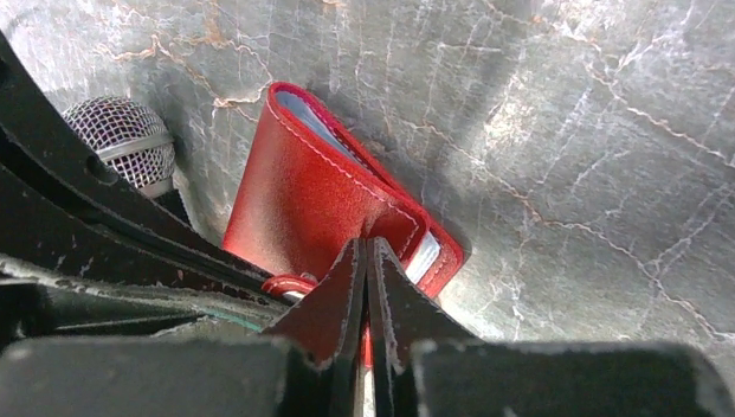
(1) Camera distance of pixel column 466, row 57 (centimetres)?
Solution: About 12.7 centimetres.
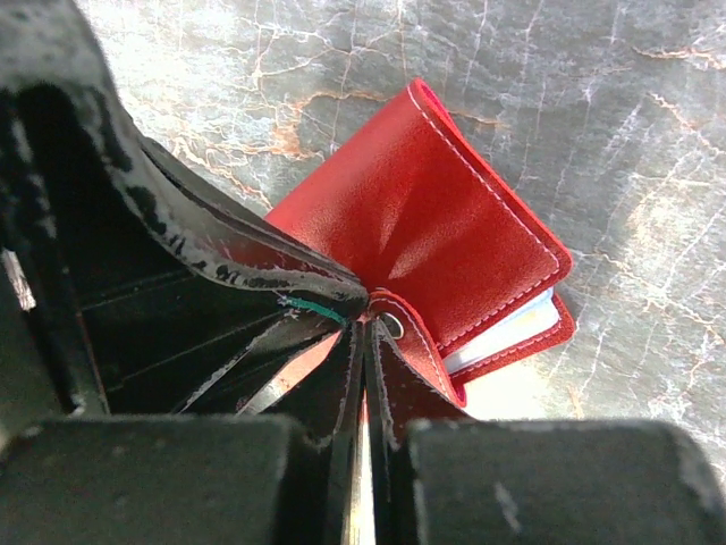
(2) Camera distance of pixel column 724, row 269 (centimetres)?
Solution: About 12.4 centimetres.
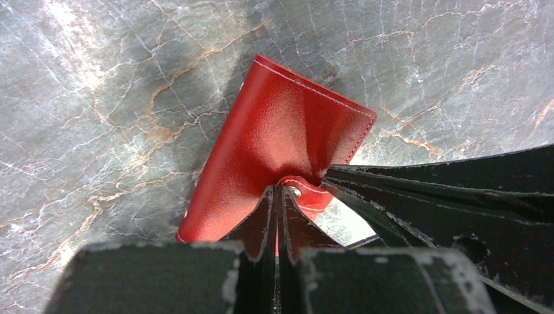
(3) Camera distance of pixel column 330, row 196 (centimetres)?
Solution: About 16.4 centimetres.
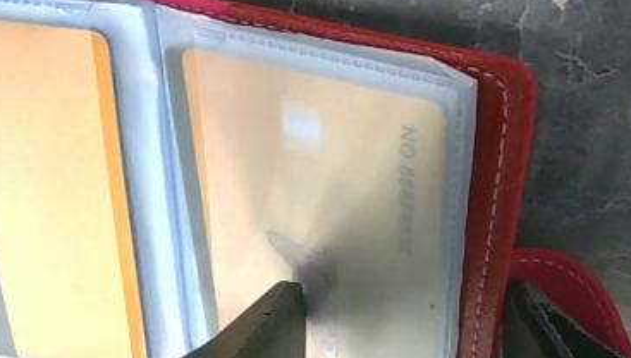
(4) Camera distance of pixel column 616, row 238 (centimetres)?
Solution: About 13.5 centimetres.
